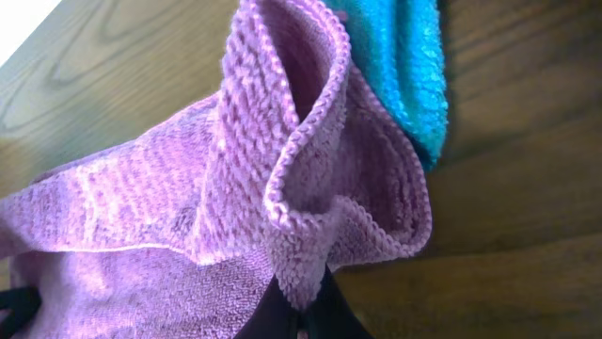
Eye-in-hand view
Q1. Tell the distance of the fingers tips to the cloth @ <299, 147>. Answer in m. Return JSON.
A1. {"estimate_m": 0.045}

